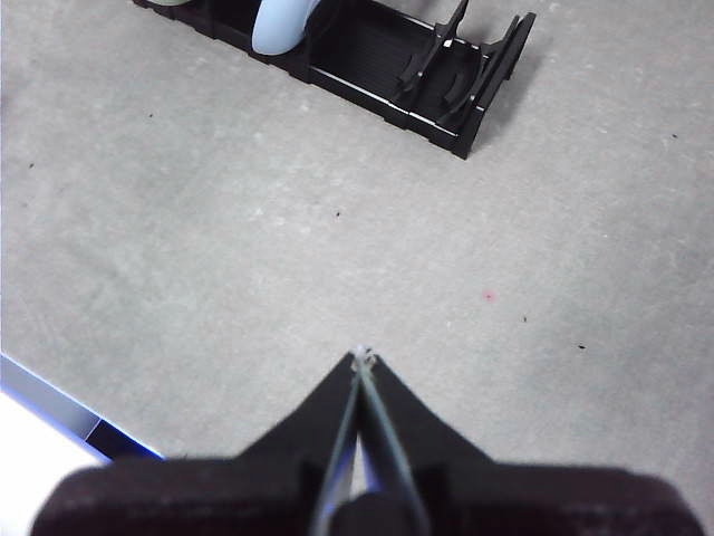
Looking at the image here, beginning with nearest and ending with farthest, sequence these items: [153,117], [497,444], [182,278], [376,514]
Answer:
[376,514] < [497,444] < [182,278] < [153,117]

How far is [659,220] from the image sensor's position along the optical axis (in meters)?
0.48

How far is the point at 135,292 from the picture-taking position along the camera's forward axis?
1.471 ft

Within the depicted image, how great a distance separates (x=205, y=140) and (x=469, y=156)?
26.0 cm

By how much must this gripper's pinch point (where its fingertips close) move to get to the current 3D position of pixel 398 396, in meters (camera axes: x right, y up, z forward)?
(0.007, -0.001, -0.031)

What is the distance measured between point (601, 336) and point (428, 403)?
0.16m

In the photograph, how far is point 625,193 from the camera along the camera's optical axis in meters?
0.49

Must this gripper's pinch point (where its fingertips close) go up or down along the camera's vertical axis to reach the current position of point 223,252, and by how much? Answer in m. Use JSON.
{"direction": "up", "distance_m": 0.038}

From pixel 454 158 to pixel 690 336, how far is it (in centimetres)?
26.5

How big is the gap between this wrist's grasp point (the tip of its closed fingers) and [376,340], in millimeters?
309

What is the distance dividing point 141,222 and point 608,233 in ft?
1.43

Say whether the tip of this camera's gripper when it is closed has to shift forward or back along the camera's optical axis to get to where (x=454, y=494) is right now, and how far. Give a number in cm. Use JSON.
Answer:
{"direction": "back", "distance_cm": 7.9}

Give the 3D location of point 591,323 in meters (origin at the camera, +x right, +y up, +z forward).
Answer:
(0.200, -0.050, 0.446)

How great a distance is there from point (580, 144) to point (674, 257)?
0.14 metres

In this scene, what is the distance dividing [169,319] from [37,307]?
0.12 metres

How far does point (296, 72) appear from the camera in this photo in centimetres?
51.5

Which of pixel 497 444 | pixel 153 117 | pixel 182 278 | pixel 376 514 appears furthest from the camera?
pixel 153 117

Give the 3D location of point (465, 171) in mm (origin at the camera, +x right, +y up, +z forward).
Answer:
(98, 93, 492)

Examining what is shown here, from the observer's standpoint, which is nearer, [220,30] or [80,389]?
[80,389]

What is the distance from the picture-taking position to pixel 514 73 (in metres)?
0.53

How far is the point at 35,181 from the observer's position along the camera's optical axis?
0.48 m

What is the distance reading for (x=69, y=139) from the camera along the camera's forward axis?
49.2 centimetres

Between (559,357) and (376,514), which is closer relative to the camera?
(376,514)

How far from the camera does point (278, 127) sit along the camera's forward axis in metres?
0.50

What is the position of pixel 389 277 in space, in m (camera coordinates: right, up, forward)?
(0.022, -0.010, 0.458)

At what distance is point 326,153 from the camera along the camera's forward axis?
19.51 inches

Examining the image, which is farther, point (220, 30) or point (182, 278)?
point (220, 30)
